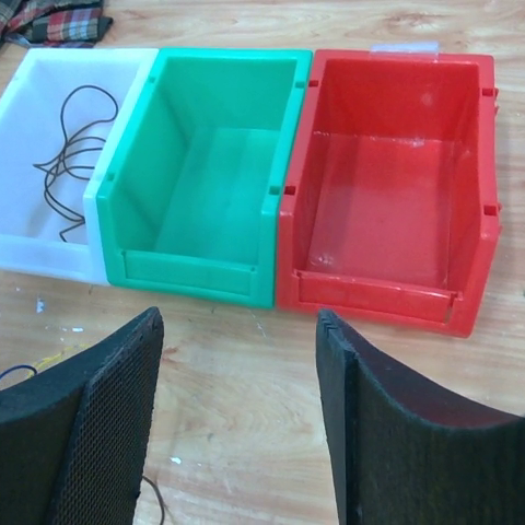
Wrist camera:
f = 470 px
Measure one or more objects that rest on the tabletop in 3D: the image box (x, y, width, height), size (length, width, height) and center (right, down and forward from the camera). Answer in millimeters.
- green plastic bin: [96, 48, 217, 259]; [175, 118, 79]; [-33, -59, 345] mm

